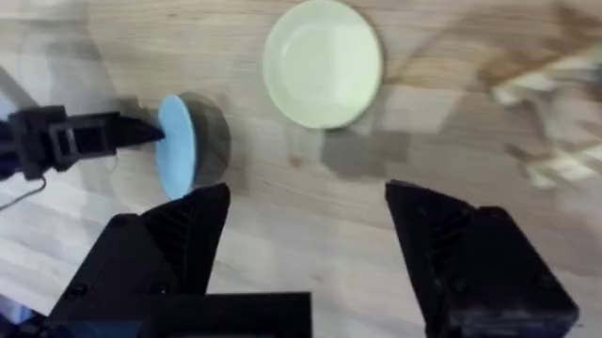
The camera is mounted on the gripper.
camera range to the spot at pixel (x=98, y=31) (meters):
0.419
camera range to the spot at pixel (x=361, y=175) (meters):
0.331
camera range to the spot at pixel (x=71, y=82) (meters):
0.455
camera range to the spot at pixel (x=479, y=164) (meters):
0.290
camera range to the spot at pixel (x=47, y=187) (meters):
0.526
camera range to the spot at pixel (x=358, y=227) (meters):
0.345
